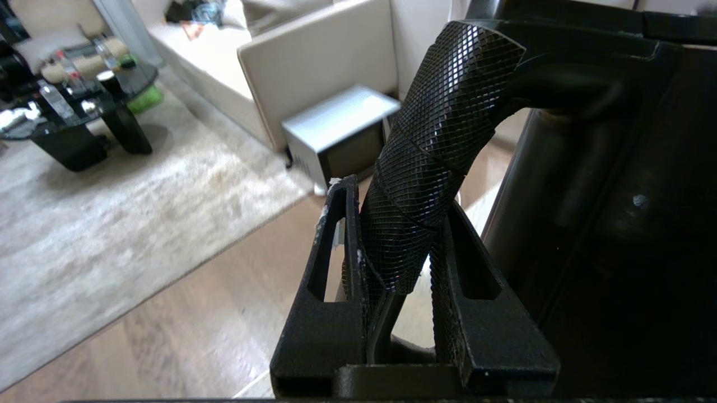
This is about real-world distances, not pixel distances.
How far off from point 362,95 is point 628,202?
1816mm

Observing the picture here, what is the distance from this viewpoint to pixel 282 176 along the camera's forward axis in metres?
1.93

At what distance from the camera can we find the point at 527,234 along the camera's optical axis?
0.384ft

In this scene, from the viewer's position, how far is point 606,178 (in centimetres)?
9.8

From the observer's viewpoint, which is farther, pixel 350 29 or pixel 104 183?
pixel 104 183

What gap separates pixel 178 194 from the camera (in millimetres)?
1934

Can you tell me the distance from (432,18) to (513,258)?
1.81 metres

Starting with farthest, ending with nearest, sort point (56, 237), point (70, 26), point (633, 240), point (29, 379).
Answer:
1. point (70, 26)
2. point (56, 237)
3. point (29, 379)
4. point (633, 240)

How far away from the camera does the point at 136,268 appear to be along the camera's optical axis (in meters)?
1.58

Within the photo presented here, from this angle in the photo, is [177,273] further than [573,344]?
Yes

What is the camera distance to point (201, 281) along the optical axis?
58.48 inches

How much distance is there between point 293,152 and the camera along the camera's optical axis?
5.974 ft

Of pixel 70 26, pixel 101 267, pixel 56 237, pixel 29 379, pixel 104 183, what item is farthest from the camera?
pixel 70 26

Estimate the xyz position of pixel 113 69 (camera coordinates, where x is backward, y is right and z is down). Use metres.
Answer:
(-2.280, -1.566, -0.883)

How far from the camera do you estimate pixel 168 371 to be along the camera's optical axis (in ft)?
4.00

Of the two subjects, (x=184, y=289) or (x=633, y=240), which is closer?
(x=633, y=240)

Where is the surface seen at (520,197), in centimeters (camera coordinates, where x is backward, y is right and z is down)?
(-11.8, 5.2, -0.3)

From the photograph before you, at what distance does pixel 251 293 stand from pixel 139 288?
0.51 m

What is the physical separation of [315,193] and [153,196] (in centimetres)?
91.4

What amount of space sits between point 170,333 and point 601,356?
1.50m

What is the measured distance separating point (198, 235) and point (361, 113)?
3.119 ft

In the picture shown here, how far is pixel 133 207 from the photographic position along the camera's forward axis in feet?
6.21

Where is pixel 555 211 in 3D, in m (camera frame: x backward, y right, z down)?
(-0.109, 0.059, 0.001)
